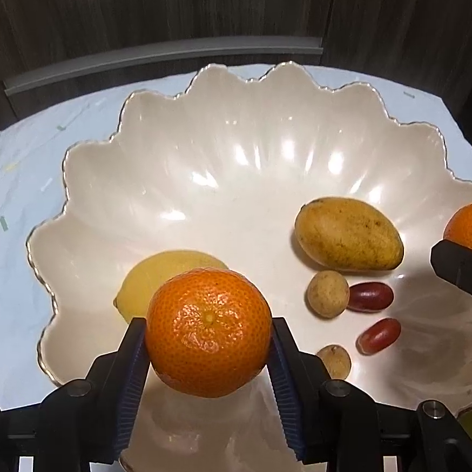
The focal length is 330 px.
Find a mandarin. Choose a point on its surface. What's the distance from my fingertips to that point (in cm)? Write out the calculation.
Where the fingertips would meet: pixel (206, 329), depth ≈ 13.1 cm
Mandarin: pixel (209, 319), depth ≈ 10.0 cm
Forward = object depth − fingertip depth = 10.0 − 13.1 = -3.1 cm
Right of the fingertips ≈ 0.1 cm
Down from the fingertips ≈ -1.1 cm
Distance = √(forward² + right² + down²) = √((-3.1)² + 0.1² + (-1.1)²) = 3.3 cm
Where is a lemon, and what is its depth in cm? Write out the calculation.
Location: (143, 280)
Edges: (114, 304), (204, 253)
Size in the image = √((204 − 114)² + (304 − 253)²) = 103 px
Actual size ≈ 5.3 cm
Distance = focal length × actual size ÷ size in the image = 330 × 5.3 ÷ 103 = 17.0 cm
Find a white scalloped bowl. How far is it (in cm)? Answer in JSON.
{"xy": [215, 168], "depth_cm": 24.1}
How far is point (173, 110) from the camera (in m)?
0.22
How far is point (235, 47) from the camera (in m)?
0.49
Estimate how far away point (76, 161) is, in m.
0.19
